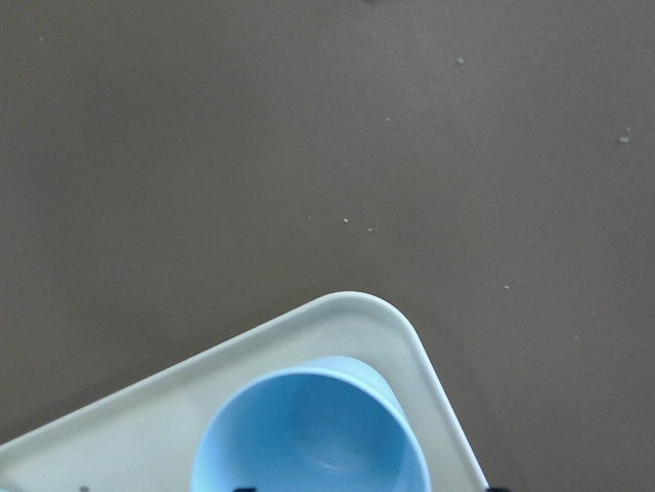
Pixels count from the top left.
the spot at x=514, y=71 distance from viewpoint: 9.0 in.
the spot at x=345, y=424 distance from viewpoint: 8.9 in.
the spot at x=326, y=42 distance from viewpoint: 9.6 in.
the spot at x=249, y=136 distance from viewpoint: 9.7 in.
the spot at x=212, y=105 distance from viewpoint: 9.9 in.
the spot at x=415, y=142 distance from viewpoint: 9.2 in.
